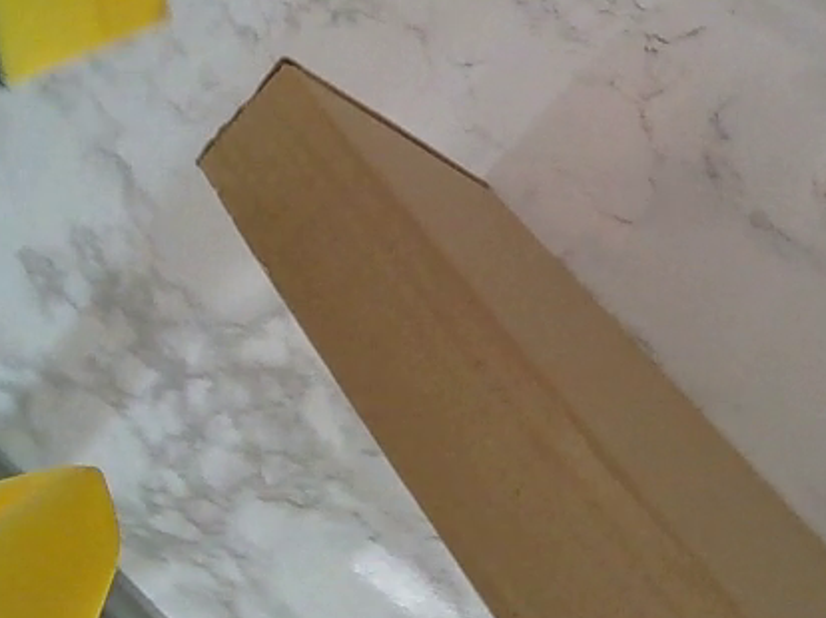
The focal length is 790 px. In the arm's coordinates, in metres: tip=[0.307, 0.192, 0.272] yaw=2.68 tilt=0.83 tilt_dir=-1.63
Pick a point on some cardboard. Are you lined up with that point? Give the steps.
Cardboard: pixel (627, 549)
Where the gripper would land if lowered vertically: (725, 484)
Error right in the picture ≈ -0.011 m
Error up in the picture ≈ -0.012 m
Picture right, in the arm's axes = (cos(yaw), sin(yaw)) = (cos(2.68), sin(2.68)) = (-0.895, 0.445)
Picture up, in the arm's axes = (-sin(yaw), cos(yaw)) = (-0.445, -0.895)
Move = error right × picture right + error up × picture up = -0.011 × (-0.895, 0.445) + (-0.012) × (-0.445, -0.895) = (0.015, 0.006) m
Target = tip + move = (0.307, 0.192) + (0.015, 0.006) = (0.322, 0.198) m
Distance to move = √(0.015² + 0.006²) = 0.016 m
Lined up (within 0.02 m)? 0.016 < 0.02, so yes
